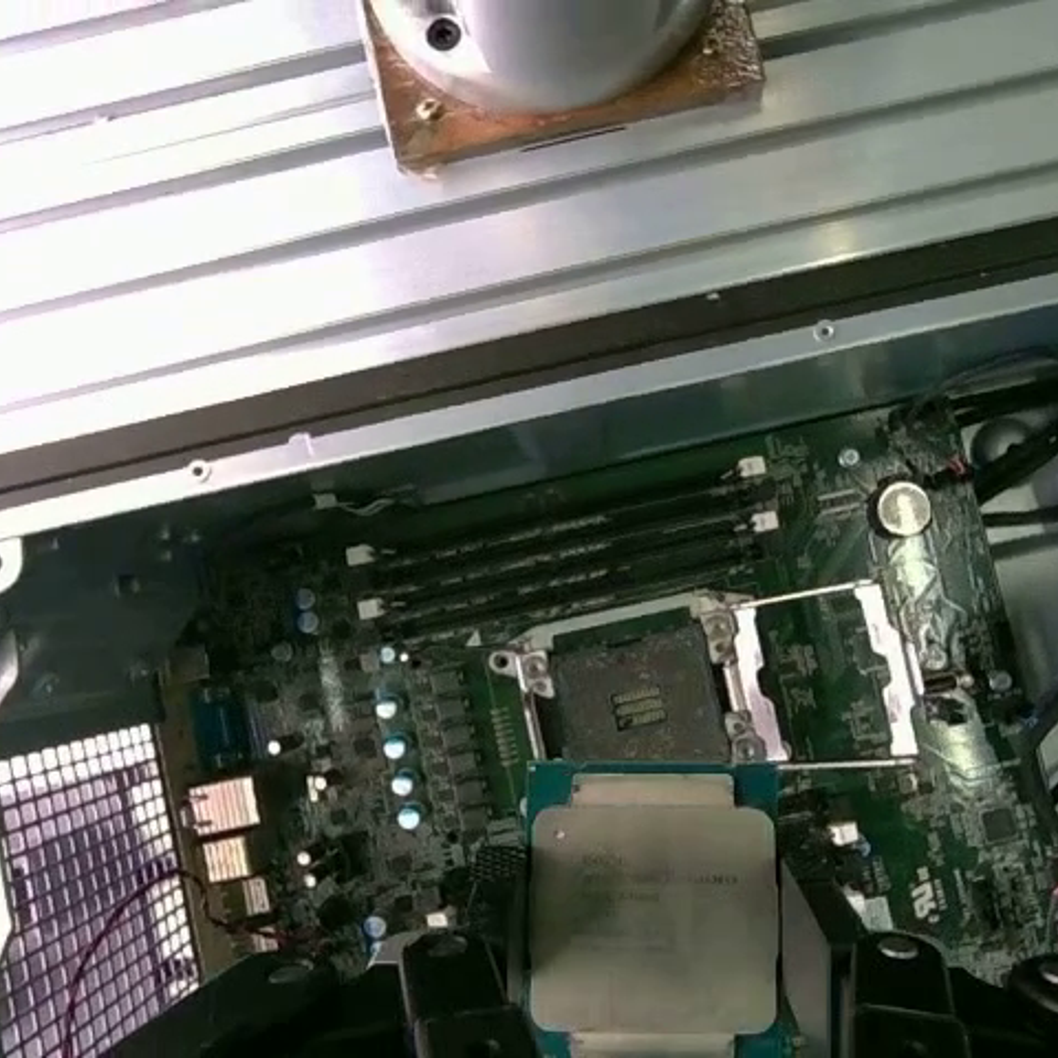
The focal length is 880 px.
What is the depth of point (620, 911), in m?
0.149
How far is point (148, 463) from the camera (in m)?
0.187
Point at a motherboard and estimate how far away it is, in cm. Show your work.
Location: (779, 596)
Opposite edges: (189, 807), (1017, 684)
Apparent span = sqrt((1017 - 189)**2 + (807 - 684)**2) = 837 px
True span ~ 30.2 cm
Depth = focal length * true span / apparent span = 880 * 30.2 / 837 = 31.8 cm
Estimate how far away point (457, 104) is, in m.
0.356
